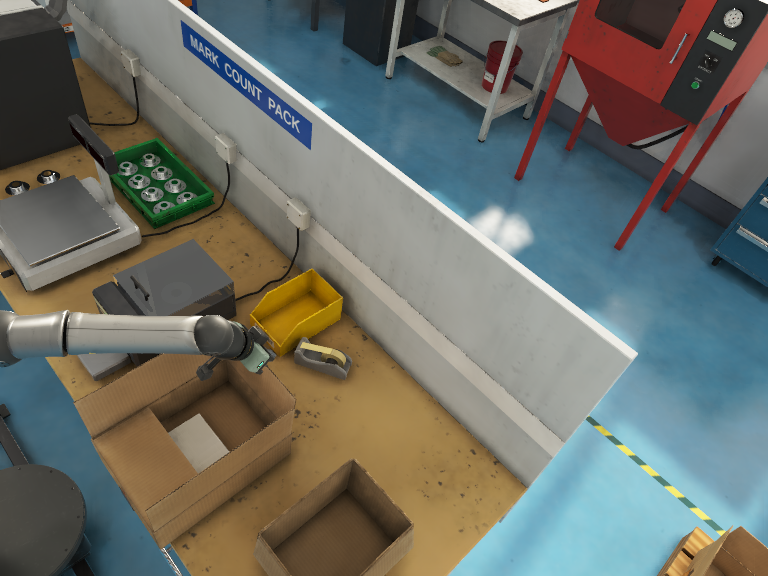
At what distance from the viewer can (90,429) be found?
4.152 ft

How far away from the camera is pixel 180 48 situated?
1.756 metres

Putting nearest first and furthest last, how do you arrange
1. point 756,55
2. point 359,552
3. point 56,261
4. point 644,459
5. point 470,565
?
point 359,552 < point 56,261 < point 470,565 < point 644,459 < point 756,55

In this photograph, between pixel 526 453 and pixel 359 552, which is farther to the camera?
pixel 526 453

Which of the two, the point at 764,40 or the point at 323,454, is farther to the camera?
the point at 764,40

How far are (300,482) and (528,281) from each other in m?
0.721

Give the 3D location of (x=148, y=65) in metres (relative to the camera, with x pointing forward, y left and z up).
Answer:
(1.982, 0.797, 0.753)

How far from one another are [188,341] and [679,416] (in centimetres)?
243.1

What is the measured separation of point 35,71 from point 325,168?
1062 millimetres

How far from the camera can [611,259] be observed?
3.361 m

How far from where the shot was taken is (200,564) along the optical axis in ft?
4.090

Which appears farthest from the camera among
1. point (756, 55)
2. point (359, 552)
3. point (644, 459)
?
point (756, 55)

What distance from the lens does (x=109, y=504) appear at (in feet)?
6.920

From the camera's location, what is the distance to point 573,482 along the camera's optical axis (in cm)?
241.7

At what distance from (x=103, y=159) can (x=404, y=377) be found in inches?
39.63

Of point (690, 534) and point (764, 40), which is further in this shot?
point (764, 40)

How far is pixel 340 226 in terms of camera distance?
155.1cm

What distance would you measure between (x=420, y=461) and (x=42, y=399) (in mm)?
1690

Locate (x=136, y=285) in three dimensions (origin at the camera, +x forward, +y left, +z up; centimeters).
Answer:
(150.3, 63.5, 0.6)

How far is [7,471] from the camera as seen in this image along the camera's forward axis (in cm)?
190.4

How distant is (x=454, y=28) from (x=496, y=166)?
1.438 meters

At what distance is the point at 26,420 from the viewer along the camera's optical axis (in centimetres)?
226.9

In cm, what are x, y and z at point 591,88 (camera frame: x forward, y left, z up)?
(320.1, -113.4, 109.0)
